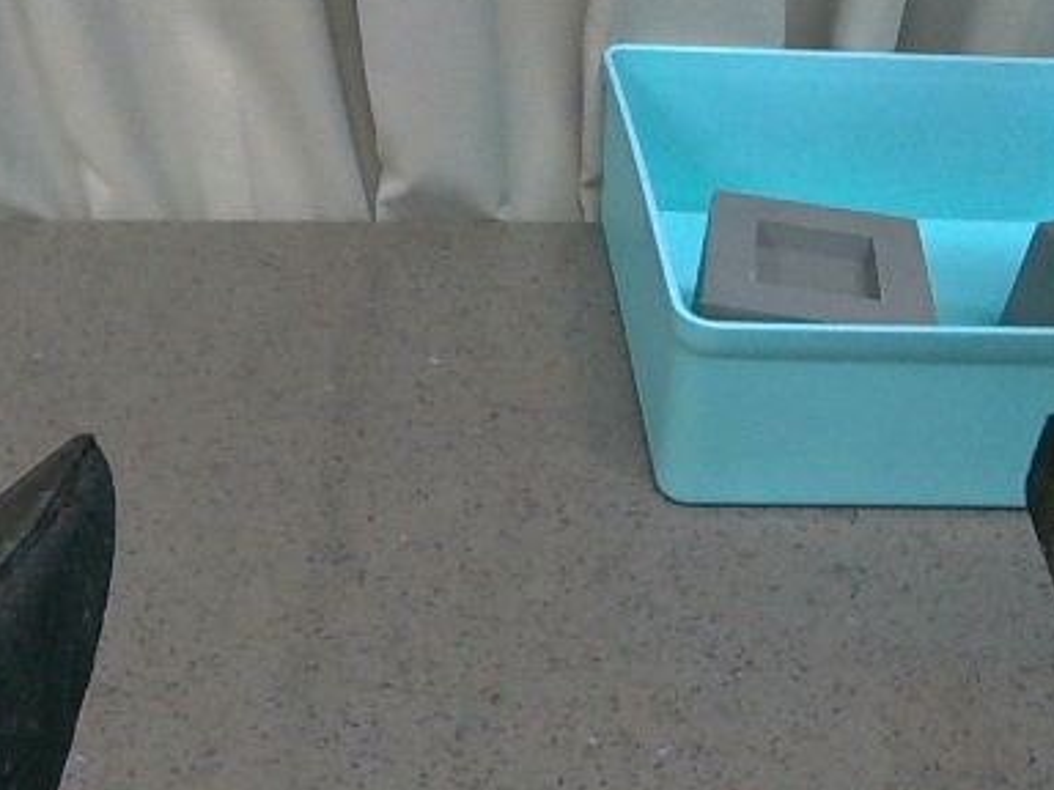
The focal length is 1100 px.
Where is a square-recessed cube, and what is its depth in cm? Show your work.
Location: (780, 259)
Endpoints: (704, 255), (924, 261)
Apparent size = √((924 − 704)² + (261 − 255)²) = 220 px
True size ≈ 9.3 cm
Depth = focal length × true size ÷ apparent size = 1100 × 9.3 ÷ 220 = 46.5 cm
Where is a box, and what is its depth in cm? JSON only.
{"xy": [819, 388], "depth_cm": 40.3}
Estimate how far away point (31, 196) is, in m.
0.618
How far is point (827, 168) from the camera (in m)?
0.618
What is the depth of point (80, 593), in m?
0.090
